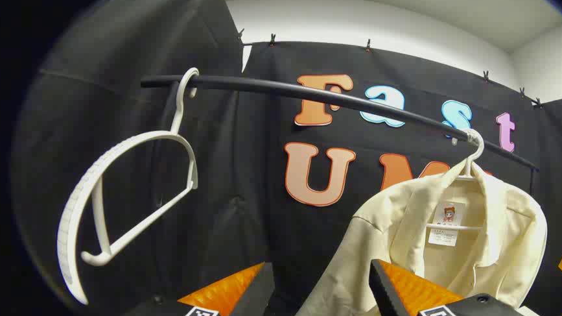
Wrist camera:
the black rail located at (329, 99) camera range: 26 cm
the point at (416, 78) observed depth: 92 cm
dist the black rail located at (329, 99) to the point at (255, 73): 117 cm
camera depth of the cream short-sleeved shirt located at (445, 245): 24 cm
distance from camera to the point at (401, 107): 93 cm
